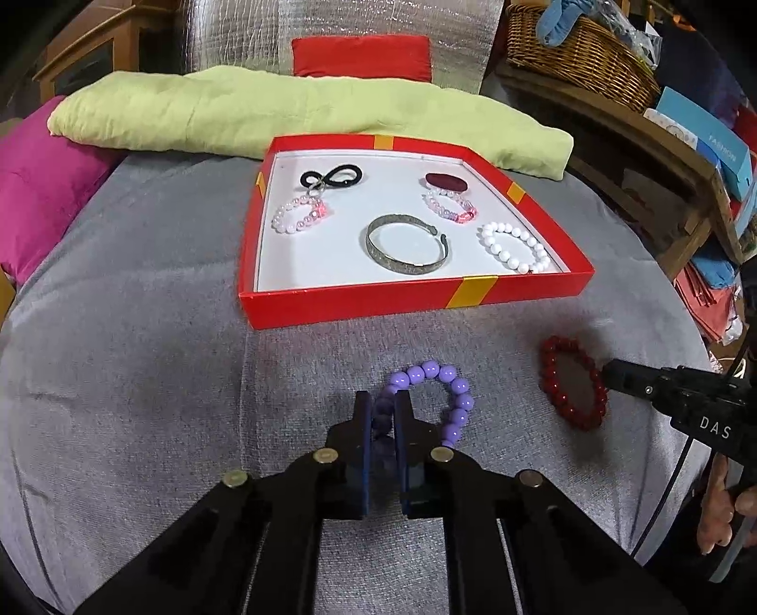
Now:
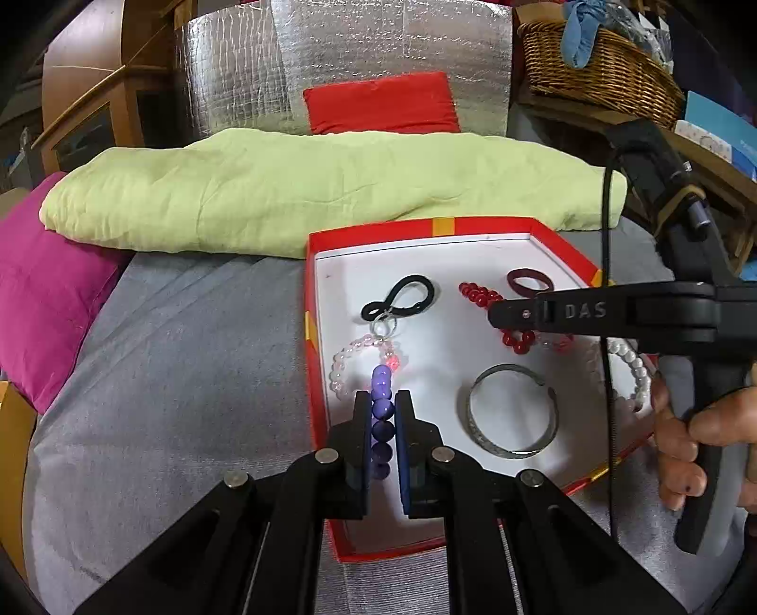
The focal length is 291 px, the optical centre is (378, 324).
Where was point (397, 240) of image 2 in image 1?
[343, 148]
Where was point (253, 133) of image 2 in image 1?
[240, 70]
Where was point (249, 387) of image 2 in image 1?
[207, 226]
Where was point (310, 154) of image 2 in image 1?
[285, 83]
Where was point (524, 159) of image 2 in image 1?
[473, 108]
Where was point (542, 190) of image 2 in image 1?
[482, 131]
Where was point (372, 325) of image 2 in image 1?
[308, 191]
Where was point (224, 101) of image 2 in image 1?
[218, 42]
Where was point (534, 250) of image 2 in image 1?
[463, 171]
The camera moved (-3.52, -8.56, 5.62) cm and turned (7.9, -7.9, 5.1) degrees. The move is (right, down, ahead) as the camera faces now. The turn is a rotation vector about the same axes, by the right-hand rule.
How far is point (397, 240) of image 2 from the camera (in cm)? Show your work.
Match in image 1: (343, 148)
Lens distortion: too large to triangulate
Estimated depth ≈ 28.8 cm
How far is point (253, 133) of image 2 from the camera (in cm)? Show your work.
Match in image 1: (240, 70)
Lens distortion: too large to triangulate
Estimated depth ≈ 45.2 cm
